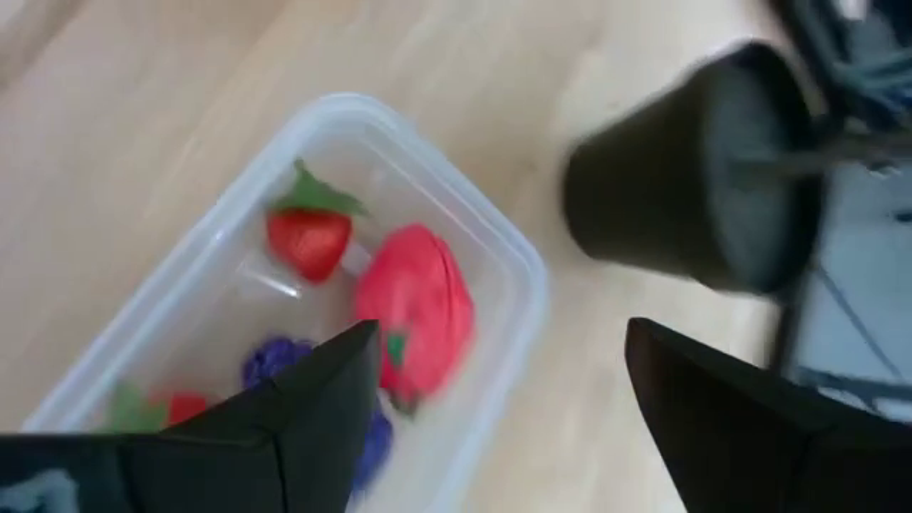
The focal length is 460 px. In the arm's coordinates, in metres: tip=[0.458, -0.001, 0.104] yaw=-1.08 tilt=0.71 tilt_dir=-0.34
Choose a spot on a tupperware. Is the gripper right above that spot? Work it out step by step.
Tupperware: pixel (492, 278)
Spot straight below the gripper: (347, 319)
Gap right in the image ≈ 0.079 m
Gap up in the image ≈ 0.020 m
Image right, in the arm's axes = (cos(yaw), sin(yaw)) = (cos(-1.08), sin(-1.08)) = (0.471, -0.882)
Image up, in the arm's axes = (-sin(yaw), cos(yaw)) = (0.882, 0.471)
Move = gap right * image right + gap up * image up = 0.079 * (0.471, -0.882) + 0.020 * (0.882, 0.471) = (0.055, -0.060) m
New position = tip + move = (0.458, -0.001) + (0.055, -0.060) = (0.513, -0.061) m
Distance to move = sqrt(0.055^2 + (-0.060)^2) = 0.081 m
Lined up (within 0.02 m)? 0.081 >= 0.02, so no
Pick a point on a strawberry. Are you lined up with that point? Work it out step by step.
Strawberry: pixel (308, 238)
Spot straight below the gripper: (347, 319)
Gap right in the image ≈ -0.026 m
Gap up in the image ≈ 0.031 m
Image right, in the arm's axes = (cos(yaw), sin(yaw)) = (cos(-1.08), sin(-1.08)) = (0.471, -0.882)
Image up, in the arm's axes = (-sin(yaw), cos(yaw)) = (0.882, 0.471)
Move = gap right * image right + gap up * image up = -0.026 * (0.471, -0.882) + 0.031 * (0.882, 0.471) = (0.015, 0.038) m
New position = tip + move = (0.458, -0.001) + (0.015, 0.038) = (0.473, 0.037) m
Distance to move = sqrt(0.015^2 + 0.038^2) = 0.041 m
Lined up (within 0.02 m)? 0.041 >= 0.02, so no
